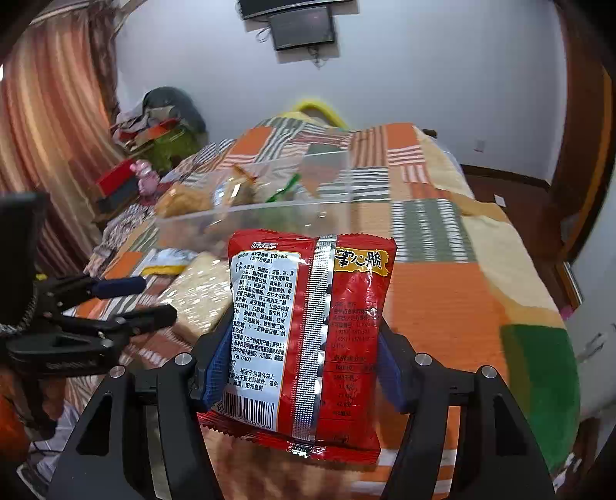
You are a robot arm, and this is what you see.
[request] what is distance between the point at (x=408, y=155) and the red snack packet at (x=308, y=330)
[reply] about 61.8 cm
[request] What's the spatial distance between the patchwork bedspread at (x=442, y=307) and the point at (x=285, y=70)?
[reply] about 168.3 cm
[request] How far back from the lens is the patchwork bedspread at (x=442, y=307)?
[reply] about 17.6 cm
